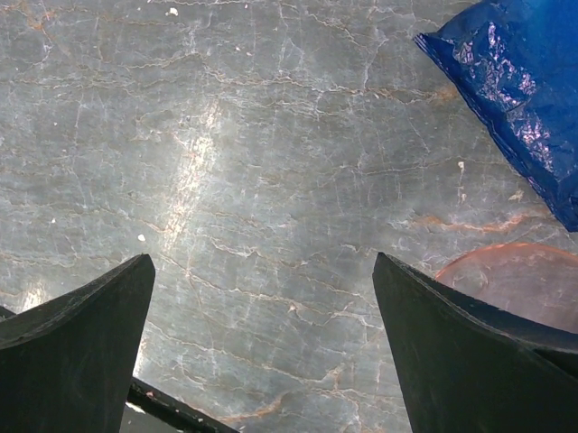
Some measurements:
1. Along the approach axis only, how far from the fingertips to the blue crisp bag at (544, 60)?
About 14.7 cm.
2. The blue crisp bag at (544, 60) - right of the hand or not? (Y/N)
Y
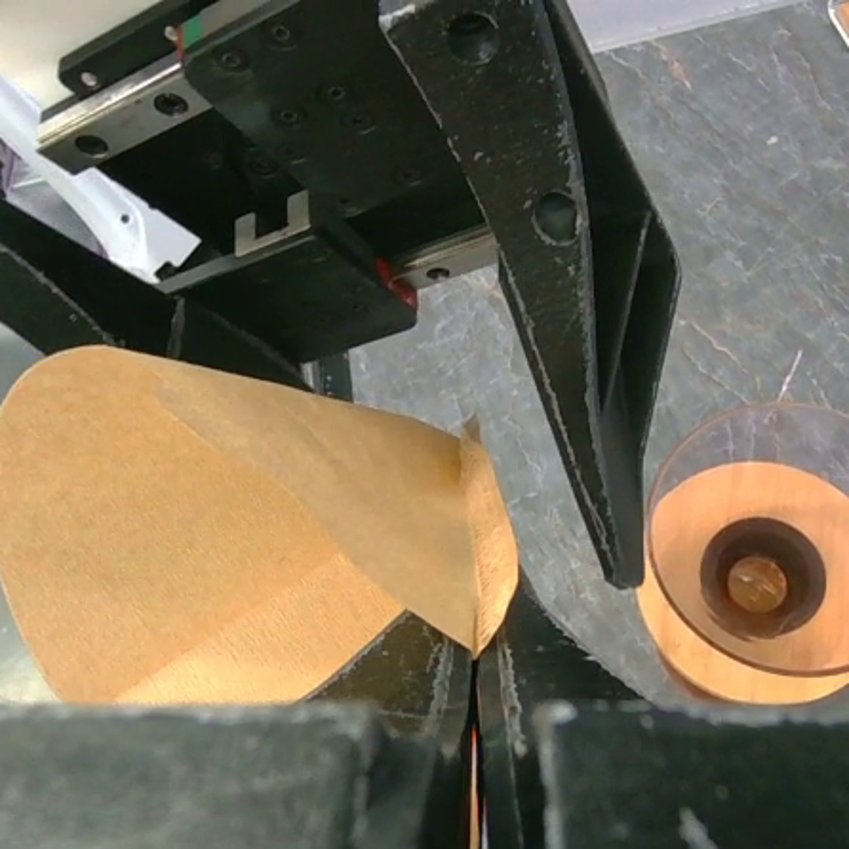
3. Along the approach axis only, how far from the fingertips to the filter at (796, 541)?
About 13.8 cm.
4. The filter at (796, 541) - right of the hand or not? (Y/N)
Y
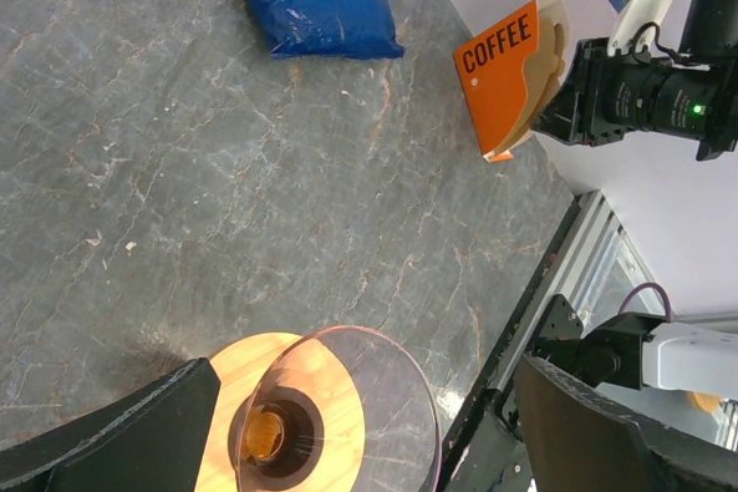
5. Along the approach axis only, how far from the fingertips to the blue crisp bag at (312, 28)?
About 40.9 cm.
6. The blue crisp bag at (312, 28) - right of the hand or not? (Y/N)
N
